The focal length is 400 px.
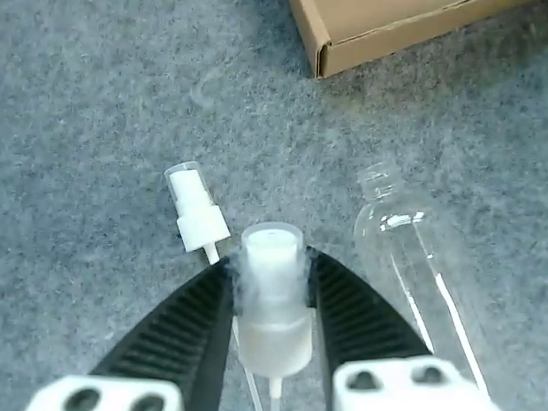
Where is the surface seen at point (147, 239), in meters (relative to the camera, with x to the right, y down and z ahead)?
(-0.066, 0.018, 0.209)

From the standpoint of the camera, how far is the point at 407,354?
8.4 cm

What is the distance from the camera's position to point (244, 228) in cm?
20.5

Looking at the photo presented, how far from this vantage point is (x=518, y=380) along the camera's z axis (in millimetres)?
194

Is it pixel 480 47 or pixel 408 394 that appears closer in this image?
pixel 408 394

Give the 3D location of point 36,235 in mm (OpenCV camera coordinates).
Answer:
(-127, 16, 213)

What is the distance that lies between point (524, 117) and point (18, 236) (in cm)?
26.5

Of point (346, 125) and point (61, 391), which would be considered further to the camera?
point (346, 125)

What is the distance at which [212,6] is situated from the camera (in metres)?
0.205

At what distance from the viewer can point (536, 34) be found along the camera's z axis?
19.3 cm

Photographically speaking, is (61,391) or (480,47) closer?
(61,391)

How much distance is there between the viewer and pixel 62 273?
21.2cm

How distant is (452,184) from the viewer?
0.197 m

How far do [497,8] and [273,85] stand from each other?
10.9cm

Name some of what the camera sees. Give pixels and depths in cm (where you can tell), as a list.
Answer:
- uncapped clear bottle [412, 258]
- cardboard box [385, 37]: 16.9 cm

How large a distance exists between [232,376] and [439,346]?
10.4 cm

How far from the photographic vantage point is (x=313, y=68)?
193 mm
